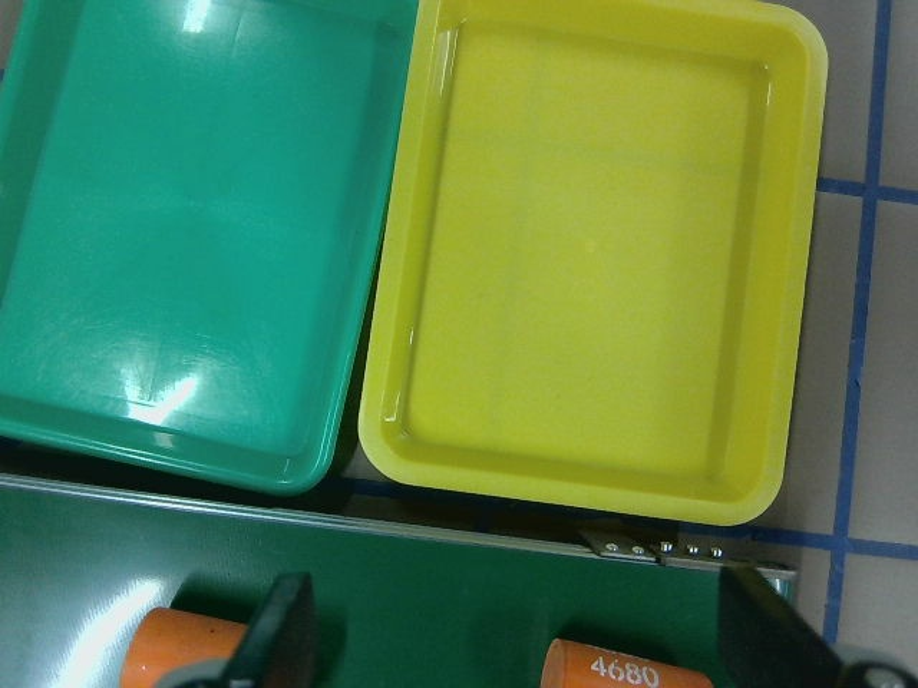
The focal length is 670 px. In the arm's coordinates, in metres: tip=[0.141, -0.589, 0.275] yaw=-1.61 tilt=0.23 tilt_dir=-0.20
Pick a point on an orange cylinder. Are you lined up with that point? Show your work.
Orange cylinder: at (575, 665)
Where the gripper would land: (470, 485)
Error right in the picture ≈ 0.050 m
Error up in the picture ≈ -0.087 m
Picture right, in the arm's axes = (cos(yaw), sin(yaw)) = (cos(-1.61), sin(-1.61)) = (-0.039, -0.999)
Picture up, in the arm's axes = (-sin(yaw), cos(yaw)) = (0.999, -0.039)
Move = error right · picture right + error up · picture up = 0.050 · (-0.039, -0.999) + (-0.087) · (0.999, -0.039) = (-0.089, -0.047) m
New position = tip + move = (0.141, -0.589) + (-0.089, -0.047) = (0.052, -0.636) m
Length of the move = √((-0.089)² + (-0.047)²) = 0.101 m
Lined up (within 0.02 m)? 0.101 ≥ 0.02, so no
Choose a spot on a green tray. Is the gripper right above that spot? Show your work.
Green tray: at (198, 146)
Where the gripper would land: (470, 485)
Error right in the picture ≈ -0.173 m
Error up in the picture ≈ 0.222 m
Picture right, in the arm's axes = (cos(yaw), sin(yaw)) = (cos(-1.61), sin(-1.61)) = (-0.039, -0.999)
Picture up, in the arm's axes = (-sin(yaw), cos(yaw)) = (0.999, -0.039)
Move = error right · picture right + error up · picture up = -0.173 · (-0.039, -0.999) + 0.222 · (0.999, -0.039) = (0.229, 0.164) m
New position = tip + move = (0.141, -0.589) + (0.229, 0.164) = (0.370, -0.425) m
Length of the move = √(0.229² + 0.164²) = 0.282 m
Lined up (within 0.02 m)? 0.282 ≥ 0.02, so no
